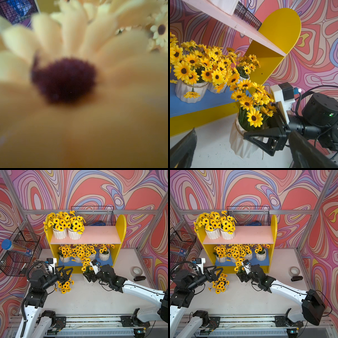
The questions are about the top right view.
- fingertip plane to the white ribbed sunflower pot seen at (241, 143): 8.0cm
